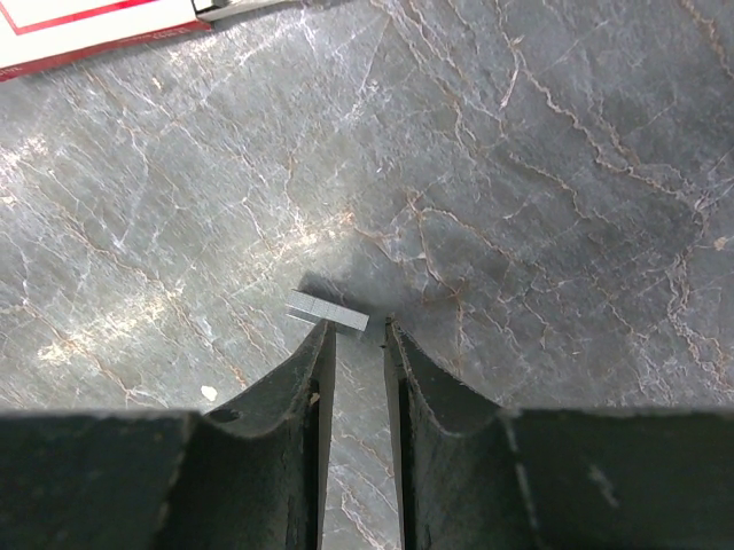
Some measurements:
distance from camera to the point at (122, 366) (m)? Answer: 0.178 metres.
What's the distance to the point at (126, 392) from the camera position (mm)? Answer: 184 millimetres.
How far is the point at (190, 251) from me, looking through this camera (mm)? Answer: 153 millimetres.
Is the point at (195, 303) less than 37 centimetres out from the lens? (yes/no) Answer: Yes.
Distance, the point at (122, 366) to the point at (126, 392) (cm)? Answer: 1.3 centimetres.
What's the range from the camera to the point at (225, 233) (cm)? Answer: 14.9 centimetres.
